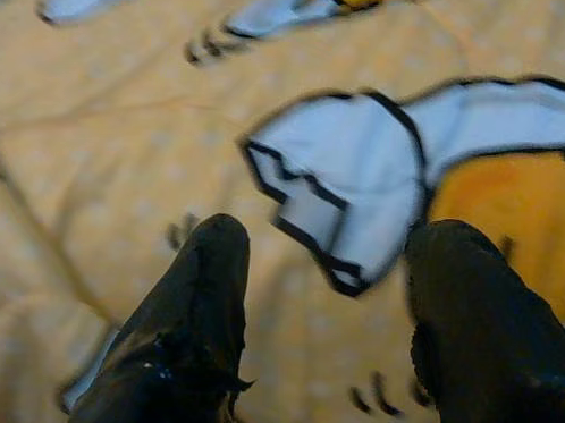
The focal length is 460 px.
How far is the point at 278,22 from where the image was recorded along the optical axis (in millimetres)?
336

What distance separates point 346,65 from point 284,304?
0.155 m

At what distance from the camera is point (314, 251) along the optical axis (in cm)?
24.6

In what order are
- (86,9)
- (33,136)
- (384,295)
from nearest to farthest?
(384,295) → (33,136) → (86,9)

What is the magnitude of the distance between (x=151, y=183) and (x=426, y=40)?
0.645ft

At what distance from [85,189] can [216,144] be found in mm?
84

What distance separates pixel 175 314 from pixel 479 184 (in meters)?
0.203

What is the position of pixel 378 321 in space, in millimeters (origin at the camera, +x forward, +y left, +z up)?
(242, -51, -58)

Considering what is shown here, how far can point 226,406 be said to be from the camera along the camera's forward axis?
0.074 metres

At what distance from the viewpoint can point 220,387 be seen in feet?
0.229

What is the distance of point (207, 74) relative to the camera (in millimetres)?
318

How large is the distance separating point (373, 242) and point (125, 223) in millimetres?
143

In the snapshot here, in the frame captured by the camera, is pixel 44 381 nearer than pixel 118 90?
Yes

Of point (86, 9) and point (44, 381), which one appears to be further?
point (86, 9)

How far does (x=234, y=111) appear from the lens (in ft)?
0.951

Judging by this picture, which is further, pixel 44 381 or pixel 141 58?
pixel 141 58

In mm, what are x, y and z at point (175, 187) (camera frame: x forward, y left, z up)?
(272, 63, 14)

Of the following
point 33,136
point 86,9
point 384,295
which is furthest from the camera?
point 86,9

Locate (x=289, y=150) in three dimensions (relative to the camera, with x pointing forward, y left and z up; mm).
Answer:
(267, -5, 36)

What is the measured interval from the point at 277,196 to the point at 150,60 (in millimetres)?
169

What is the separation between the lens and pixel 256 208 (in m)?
0.259

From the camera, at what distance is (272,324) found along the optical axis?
0.254 m

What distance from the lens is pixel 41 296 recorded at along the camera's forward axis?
0.255m
